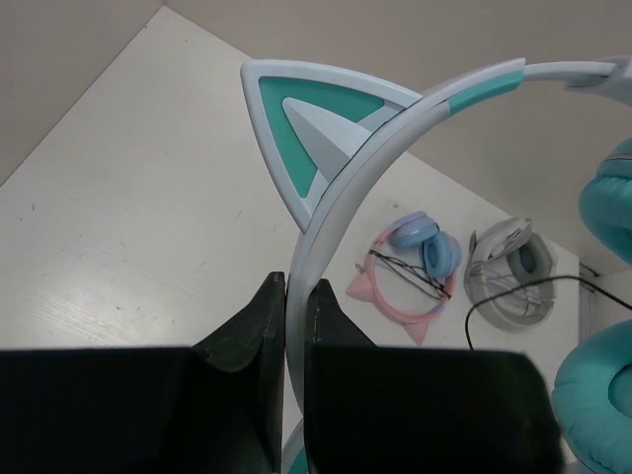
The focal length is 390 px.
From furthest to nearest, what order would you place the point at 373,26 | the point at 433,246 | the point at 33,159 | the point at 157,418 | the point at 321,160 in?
the point at 433,246 > the point at 373,26 > the point at 33,159 > the point at 321,160 > the point at 157,418

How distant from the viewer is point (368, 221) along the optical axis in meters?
0.749

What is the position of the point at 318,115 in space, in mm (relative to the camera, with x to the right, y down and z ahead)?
(1, -38, 118)

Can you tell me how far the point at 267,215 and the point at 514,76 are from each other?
22.69 inches

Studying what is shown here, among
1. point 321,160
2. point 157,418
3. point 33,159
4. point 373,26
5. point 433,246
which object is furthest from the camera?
point 433,246

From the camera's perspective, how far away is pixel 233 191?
2.166 ft

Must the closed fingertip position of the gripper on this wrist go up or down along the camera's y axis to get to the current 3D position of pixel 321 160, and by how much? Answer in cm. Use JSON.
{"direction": "up", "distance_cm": 4.1}

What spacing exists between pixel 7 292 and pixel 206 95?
438 mm

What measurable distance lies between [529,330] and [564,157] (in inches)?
14.19

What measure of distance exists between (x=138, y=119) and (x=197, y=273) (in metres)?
0.276

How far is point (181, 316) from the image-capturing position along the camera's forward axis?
22.17 inches

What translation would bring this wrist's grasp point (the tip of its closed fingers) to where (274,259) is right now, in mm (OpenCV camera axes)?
(-64, 15, 499)

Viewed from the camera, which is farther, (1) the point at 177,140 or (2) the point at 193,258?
(1) the point at 177,140

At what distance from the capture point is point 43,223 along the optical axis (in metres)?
0.532

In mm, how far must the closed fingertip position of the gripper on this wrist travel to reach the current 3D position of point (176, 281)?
474

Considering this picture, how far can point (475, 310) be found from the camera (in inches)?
30.62

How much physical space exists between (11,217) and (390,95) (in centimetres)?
59.4

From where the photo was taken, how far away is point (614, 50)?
54.8 centimetres

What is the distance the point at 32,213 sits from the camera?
20.89 inches

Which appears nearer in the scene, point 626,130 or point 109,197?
point 109,197

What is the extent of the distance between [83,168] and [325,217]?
586 mm

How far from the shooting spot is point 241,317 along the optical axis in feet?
0.323

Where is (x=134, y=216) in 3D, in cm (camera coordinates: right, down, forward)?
(-27.4, -3.6, 58.3)

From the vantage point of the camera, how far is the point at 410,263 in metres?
0.751

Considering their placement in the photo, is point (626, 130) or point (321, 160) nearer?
point (321, 160)

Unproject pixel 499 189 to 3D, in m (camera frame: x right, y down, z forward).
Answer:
(0.405, -0.114, 0.854)

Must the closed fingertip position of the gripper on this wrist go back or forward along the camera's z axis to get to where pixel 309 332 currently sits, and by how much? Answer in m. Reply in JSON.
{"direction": "back", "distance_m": 0.059}
